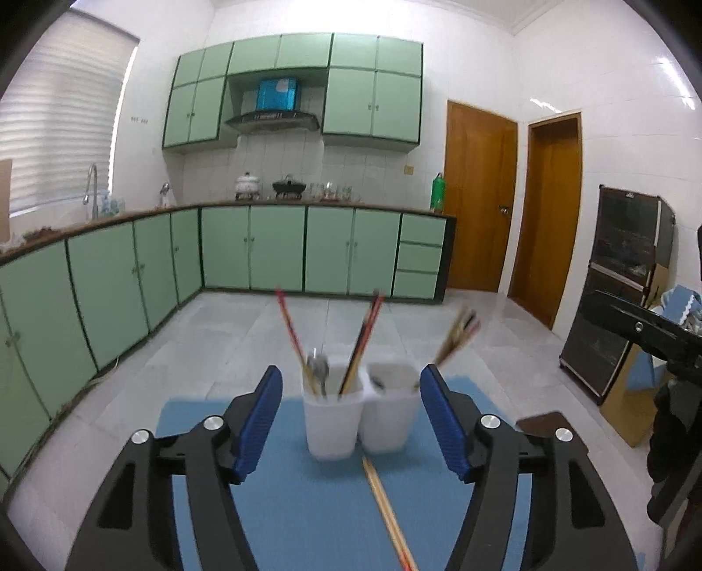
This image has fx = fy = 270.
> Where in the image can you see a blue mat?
(316,505)
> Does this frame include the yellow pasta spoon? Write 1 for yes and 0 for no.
0
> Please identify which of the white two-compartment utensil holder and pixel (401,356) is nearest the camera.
white two-compartment utensil holder
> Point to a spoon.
(318,371)
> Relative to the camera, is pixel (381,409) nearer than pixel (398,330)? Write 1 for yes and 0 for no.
1
